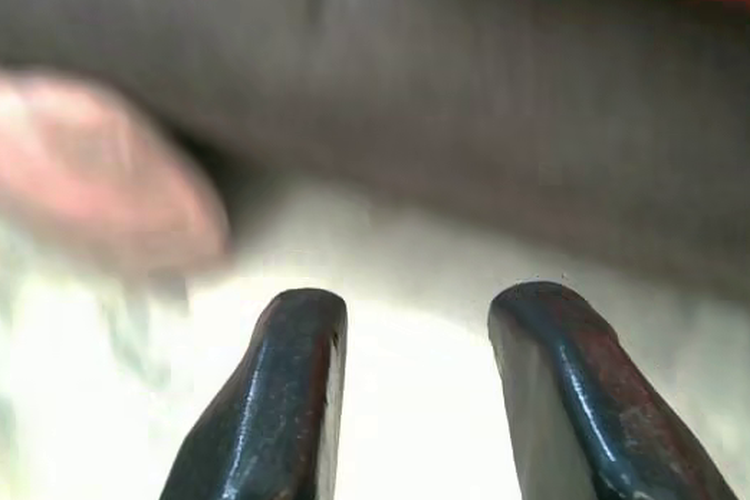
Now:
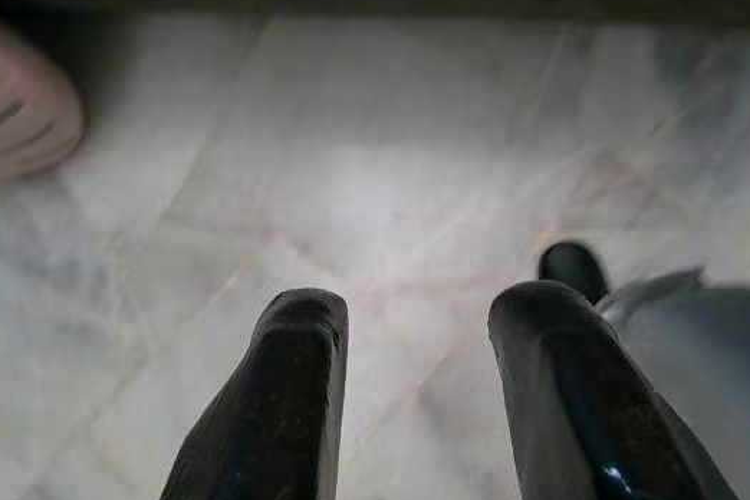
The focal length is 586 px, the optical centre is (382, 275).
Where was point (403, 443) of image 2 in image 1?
out of view
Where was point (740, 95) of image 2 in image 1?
out of view
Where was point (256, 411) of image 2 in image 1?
on the gripper
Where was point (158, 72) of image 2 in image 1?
[302, 223]
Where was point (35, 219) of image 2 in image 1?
[152, 313]
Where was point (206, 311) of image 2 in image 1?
hidden
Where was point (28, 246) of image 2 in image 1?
[136, 335]
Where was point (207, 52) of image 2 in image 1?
[349, 219]
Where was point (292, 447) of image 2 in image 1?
on the gripper
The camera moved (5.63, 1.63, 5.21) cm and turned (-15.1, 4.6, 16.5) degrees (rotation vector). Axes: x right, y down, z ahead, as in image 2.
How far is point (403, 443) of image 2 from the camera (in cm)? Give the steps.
Same point in image 1: out of view, so can't triangulate
Depth by eye ≈ 66.8 cm
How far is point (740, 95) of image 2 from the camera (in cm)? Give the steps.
Same point in image 1: out of view, so can't triangulate
Depth by eye ≈ 58.7 cm
